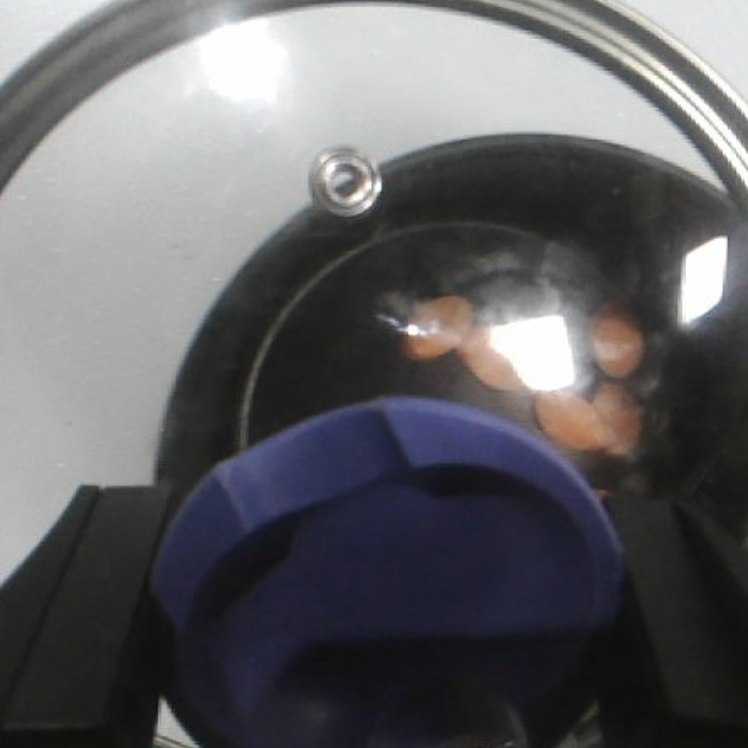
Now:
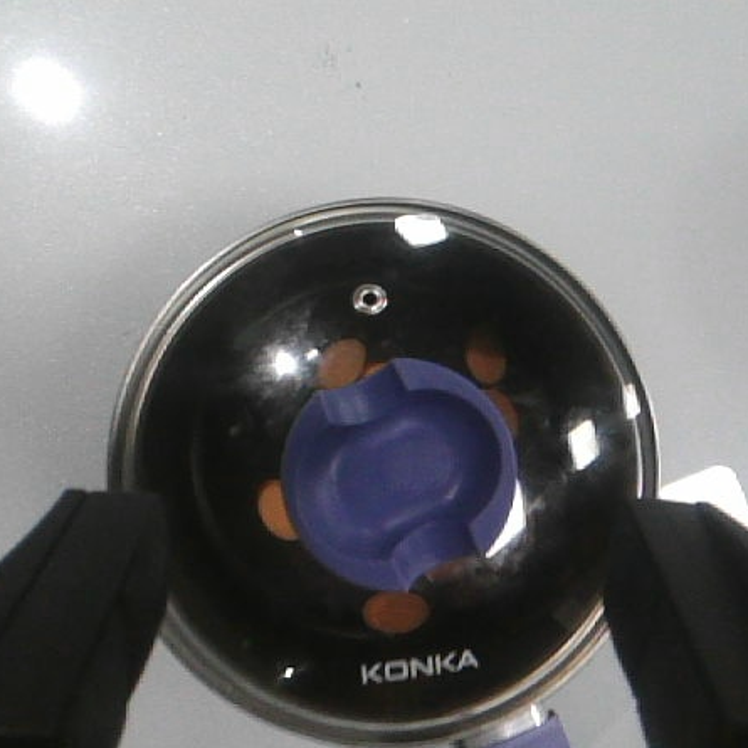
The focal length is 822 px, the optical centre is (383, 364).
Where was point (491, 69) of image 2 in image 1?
out of view
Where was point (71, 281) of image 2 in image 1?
[107, 170]
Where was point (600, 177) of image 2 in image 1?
out of view
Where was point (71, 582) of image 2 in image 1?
on the gripper
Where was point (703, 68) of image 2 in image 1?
out of view
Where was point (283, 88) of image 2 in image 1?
out of view
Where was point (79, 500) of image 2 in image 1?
on the gripper
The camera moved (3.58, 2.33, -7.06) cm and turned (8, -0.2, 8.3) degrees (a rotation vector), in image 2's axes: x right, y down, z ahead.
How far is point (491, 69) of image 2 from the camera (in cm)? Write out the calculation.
Same point in image 1: out of view, so can't triangulate
Estimated depth ≈ 36.3 cm
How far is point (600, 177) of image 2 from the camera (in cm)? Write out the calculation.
Same point in image 1: out of view, so can't triangulate
Estimated depth ≈ 36.4 cm
